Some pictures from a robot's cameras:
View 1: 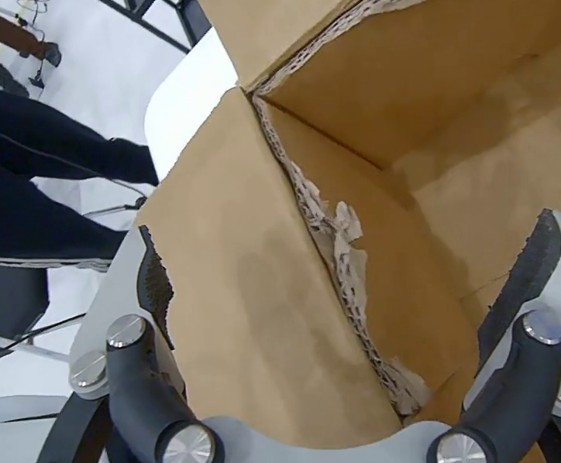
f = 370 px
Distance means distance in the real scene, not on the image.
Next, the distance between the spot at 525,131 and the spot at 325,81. Approximately 160 millimeters.
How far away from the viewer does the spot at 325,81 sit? Approximately 187 millimeters.
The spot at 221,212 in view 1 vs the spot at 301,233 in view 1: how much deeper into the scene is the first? Approximately 28 millimeters.
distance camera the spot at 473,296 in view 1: Approximately 256 millimeters.
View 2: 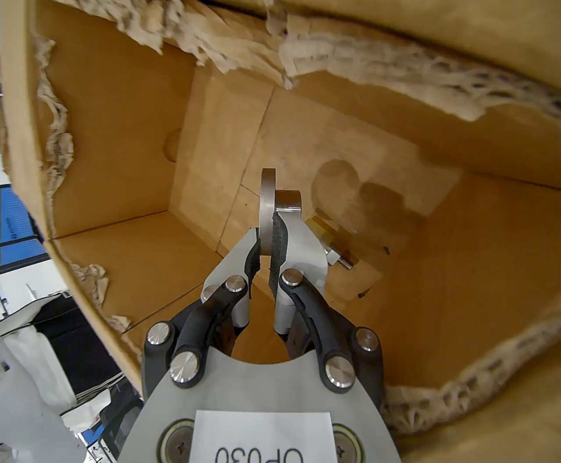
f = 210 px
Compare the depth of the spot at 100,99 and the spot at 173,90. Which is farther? The spot at 173,90.
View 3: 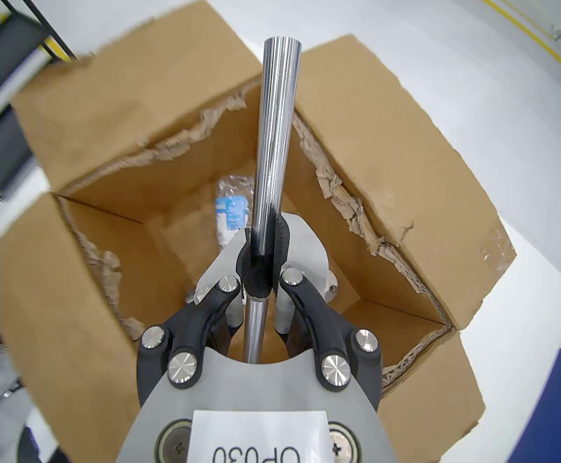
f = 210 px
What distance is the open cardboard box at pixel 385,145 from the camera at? Approximately 198 millimeters.
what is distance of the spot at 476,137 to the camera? Approximately 1126 millimeters.
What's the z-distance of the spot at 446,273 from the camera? Approximately 183 millimeters.
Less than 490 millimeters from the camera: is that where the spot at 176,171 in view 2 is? Yes.
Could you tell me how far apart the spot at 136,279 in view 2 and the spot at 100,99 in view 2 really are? Approximately 186 millimeters.
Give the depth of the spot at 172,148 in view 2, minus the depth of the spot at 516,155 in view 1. 47 millimeters.
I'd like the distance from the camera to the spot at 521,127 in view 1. Approximately 238 millimeters.
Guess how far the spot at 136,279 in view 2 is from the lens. Approximately 233 millimeters.
